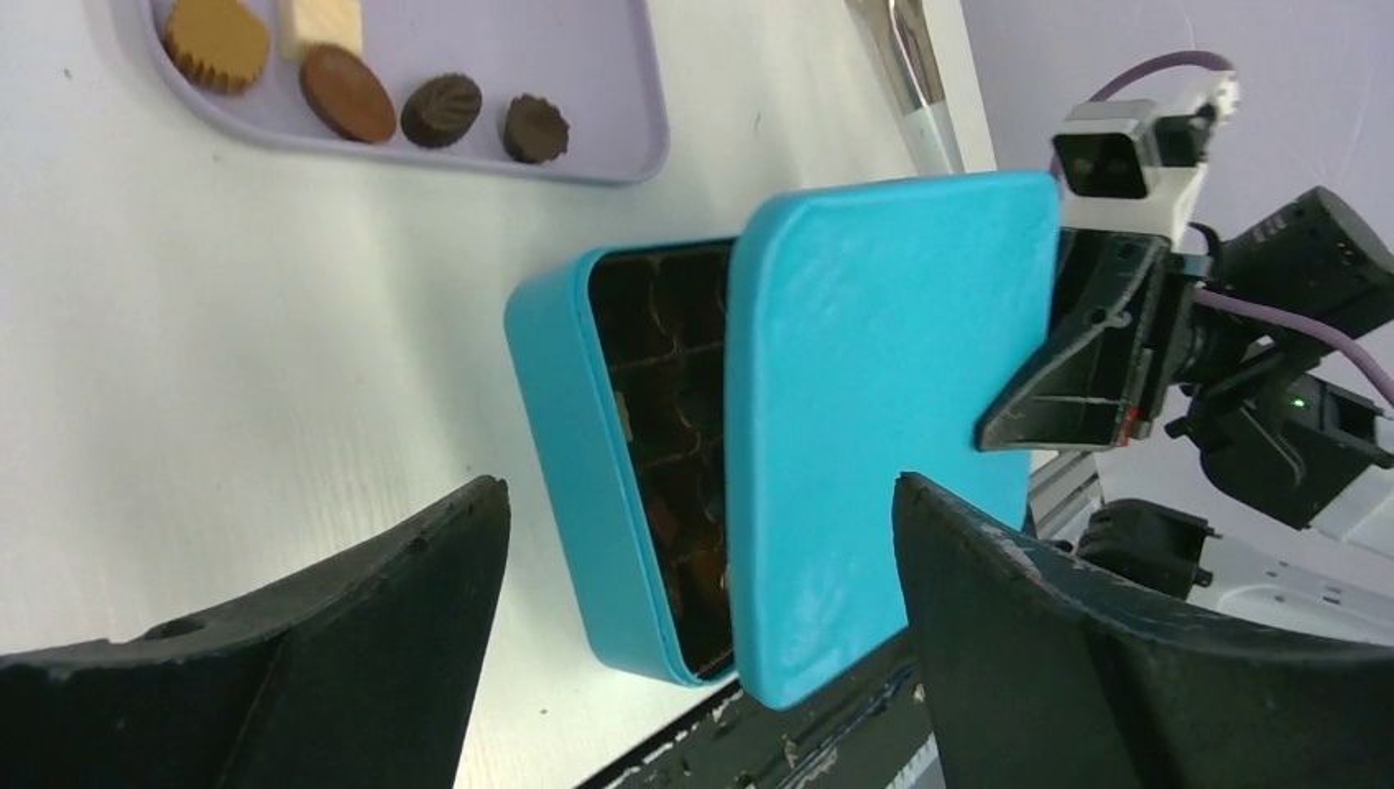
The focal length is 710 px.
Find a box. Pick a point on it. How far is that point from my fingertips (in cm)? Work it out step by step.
Where the fingertips would meet: pixel (698, 485), depth ≈ 14.9 cm
Box: pixel (761, 369), depth ≈ 21.0 cm
Forward = object depth - fingertip depth = 21.0 - 14.9 = 6.1 cm
Right of the fingertips ≈ 1.8 cm
Down from the fingertips ≈ -2.7 cm
Straight-line distance = √(forward² + right² + down²) = √(6.1² + 1.8² + (-2.7)²) = 6.9 cm
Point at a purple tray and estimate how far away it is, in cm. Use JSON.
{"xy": [564, 50], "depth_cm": 34.3}
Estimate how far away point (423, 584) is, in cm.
10.1
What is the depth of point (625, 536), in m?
0.275
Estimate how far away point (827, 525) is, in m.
0.249
